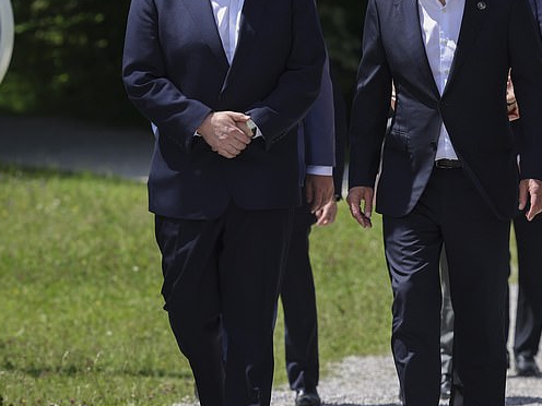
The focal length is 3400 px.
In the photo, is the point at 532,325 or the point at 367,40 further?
the point at 532,325

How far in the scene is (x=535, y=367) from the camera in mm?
18579

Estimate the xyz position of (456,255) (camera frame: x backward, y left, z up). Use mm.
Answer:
(-11873, -646, -185)

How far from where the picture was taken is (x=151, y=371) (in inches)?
723

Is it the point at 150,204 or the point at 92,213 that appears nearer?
the point at 150,204

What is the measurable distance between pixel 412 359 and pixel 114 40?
41068mm

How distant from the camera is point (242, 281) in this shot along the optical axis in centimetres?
1187

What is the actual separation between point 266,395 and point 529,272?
6.16m

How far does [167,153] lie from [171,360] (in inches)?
291

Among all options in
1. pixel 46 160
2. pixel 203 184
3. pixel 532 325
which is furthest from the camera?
pixel 46 160

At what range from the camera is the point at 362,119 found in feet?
39.7

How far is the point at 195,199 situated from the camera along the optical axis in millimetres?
11749

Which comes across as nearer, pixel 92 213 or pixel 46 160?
pixel 92 213

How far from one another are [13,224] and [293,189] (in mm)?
17425

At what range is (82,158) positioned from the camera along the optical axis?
42142 mm

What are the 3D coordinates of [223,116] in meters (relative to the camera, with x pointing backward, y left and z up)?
(-11.54, 0.16, 0.29)

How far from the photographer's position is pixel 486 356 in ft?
39.2

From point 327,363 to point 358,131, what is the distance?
740 cm

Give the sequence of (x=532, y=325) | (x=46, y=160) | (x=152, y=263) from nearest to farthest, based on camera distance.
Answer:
(x=532, y=325) → (x=152, y=263) → (x=46, y=160)

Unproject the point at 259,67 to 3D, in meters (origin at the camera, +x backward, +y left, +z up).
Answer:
(-11.84, 0.04, 0.47)

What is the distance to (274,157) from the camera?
38.8 ft

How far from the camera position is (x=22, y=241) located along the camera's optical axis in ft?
90.4

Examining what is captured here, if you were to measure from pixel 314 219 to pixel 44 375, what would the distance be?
2444 mm
